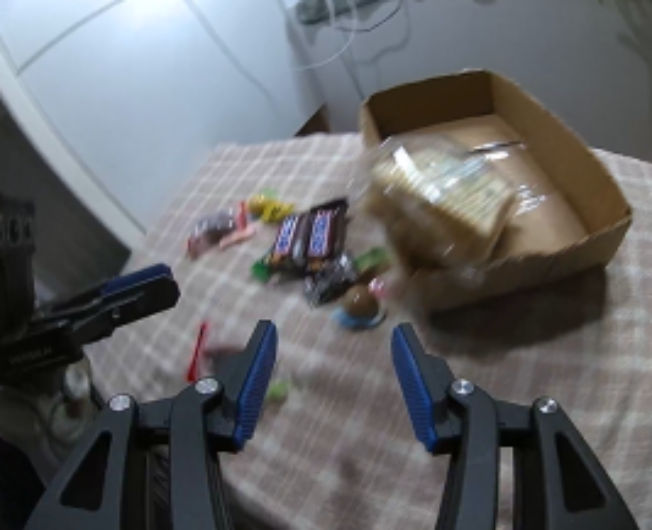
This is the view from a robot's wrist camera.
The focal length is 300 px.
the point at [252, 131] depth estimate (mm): 602
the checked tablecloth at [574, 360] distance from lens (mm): 133
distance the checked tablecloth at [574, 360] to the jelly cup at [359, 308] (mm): 154
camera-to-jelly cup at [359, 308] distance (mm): 207
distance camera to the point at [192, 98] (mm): 462
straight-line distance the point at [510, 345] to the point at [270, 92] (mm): 686
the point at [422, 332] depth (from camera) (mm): 191
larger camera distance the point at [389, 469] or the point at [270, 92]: point at [270, 92]
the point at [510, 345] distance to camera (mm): 160
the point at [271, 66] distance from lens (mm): 590
